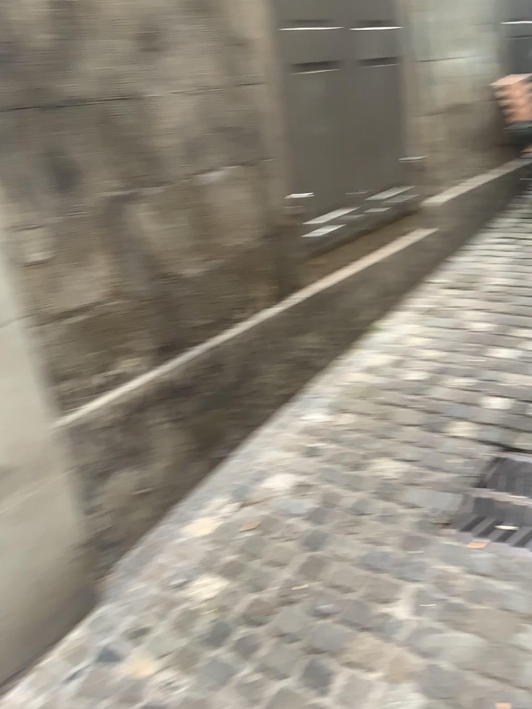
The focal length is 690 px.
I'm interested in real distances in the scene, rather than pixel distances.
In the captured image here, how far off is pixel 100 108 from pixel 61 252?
47 cm

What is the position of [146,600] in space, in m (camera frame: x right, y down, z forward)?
(-0.36, 0.75, 2.12)

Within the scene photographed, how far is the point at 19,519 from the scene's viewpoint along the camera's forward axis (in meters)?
1.88

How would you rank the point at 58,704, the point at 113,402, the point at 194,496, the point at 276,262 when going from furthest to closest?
the point at 276,262 → the point at 194,496 → the point at 113,402 → the point at 58,704

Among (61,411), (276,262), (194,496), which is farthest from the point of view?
(276,262)

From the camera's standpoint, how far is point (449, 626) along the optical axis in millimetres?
1794

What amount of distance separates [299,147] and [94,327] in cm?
133

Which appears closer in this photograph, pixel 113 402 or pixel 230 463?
pixel 113 402

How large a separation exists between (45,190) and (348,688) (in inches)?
61.1

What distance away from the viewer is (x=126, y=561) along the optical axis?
2272 millimetres

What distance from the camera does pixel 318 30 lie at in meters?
3.01

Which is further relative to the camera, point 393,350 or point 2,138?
point 393,350

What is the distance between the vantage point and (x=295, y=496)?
2.43 meters

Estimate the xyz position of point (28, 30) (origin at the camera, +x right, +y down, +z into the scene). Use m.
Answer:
(-0.65, -0.88, 1.89)

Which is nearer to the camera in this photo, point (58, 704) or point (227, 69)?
point (58, 704)

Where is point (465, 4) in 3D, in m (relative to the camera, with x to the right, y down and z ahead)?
(1.26, -2.21, 4.34)

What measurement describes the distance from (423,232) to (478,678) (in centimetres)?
285

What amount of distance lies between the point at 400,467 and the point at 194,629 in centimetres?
93

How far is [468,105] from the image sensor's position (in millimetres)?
4482

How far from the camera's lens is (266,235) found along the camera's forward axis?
2.85m

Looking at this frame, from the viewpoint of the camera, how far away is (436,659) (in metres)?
1.71

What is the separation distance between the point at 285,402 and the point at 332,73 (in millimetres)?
1504

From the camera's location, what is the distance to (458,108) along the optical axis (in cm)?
435
